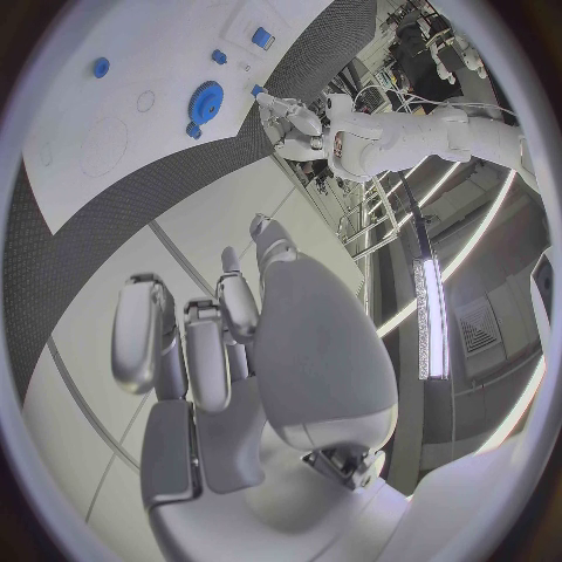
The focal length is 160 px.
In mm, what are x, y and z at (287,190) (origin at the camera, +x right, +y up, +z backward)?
(96, 612, -1244)

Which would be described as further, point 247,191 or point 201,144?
point 247,191

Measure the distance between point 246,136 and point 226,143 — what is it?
0.260ft

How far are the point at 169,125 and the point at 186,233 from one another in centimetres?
72.5

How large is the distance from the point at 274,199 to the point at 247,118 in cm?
93.3

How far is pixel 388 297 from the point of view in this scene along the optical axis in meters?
2.163

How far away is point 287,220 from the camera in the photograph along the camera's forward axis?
1.262 meters

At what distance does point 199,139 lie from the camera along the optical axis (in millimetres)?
241

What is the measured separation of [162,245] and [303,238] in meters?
1.028

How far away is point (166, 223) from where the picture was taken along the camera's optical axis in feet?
2.312

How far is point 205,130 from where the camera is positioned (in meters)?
0.230

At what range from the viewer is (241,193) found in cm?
103.5

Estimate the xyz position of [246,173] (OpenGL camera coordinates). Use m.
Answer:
(-0.212, 0.620, -1.029)

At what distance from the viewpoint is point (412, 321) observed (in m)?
1.796

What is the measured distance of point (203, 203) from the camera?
33.56 inches

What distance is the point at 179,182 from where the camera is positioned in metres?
0.296

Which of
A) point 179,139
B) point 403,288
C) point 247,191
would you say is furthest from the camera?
point 403,288

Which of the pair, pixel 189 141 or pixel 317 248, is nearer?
pixel 189 141

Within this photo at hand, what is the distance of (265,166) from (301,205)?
0.393 m

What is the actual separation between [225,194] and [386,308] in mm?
2504

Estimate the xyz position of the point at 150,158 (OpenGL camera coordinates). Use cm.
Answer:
(-19.6, 15.3, -17.1)

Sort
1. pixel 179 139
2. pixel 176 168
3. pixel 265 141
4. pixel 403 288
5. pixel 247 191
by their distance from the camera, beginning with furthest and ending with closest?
1. pixel 403 288
2. pixel 247 191
3. pixel 265 141
4. pixel 176 168
5. pixel 179 139

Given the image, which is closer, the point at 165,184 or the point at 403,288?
the point at 165,184
